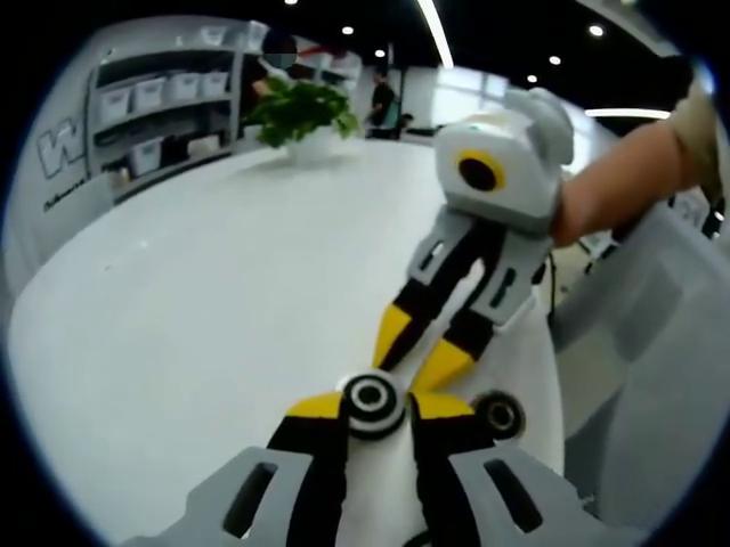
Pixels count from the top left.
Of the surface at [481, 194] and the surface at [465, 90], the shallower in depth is the surface at [481, 194].
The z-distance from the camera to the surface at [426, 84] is 12 feet.
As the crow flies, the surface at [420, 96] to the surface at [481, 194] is 17 feet.
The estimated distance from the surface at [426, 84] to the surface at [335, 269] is 17 feet.
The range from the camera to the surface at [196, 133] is 6 feet.
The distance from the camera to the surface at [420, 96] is 12 feet.
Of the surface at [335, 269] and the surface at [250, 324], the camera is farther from the surface at [335, 269].
